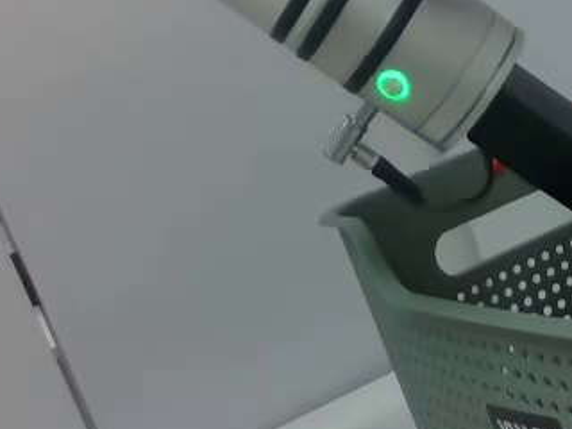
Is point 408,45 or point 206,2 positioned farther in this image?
point 206,2

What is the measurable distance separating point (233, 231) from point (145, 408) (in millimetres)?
157

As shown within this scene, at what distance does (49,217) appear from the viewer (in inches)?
33.20

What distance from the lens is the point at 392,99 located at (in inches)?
18.19

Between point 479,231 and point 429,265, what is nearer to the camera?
point 429,265

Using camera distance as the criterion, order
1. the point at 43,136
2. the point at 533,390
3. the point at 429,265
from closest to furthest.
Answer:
the point at 533,390 < the point at 429,265 < the point at 43,136

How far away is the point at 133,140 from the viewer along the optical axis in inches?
33.90

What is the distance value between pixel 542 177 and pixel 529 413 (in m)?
0.12

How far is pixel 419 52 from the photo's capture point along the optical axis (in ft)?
1.47

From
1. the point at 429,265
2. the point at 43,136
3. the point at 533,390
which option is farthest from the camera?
the point at 43,136

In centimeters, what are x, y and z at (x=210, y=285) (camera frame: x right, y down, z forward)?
(-6.1, 5.7, 87.9)

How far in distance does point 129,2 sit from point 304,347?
309 millimetres

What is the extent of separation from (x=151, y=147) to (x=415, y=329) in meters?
0.42

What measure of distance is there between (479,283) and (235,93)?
0.34 meters

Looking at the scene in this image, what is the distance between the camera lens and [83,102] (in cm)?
85.0

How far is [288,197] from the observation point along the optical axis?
2.950 feet

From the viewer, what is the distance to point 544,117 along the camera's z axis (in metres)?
0.47

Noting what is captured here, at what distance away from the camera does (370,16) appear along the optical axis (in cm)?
44.7

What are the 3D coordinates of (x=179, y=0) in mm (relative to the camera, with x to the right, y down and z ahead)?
(-82, -167, 870)

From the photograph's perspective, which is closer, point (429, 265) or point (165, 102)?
point (429, 265)

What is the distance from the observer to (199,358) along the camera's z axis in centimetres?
87.7

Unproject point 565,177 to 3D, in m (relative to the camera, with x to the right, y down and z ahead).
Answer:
(0.125, -0.017, 0.479)

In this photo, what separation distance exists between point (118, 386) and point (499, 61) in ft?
1.65
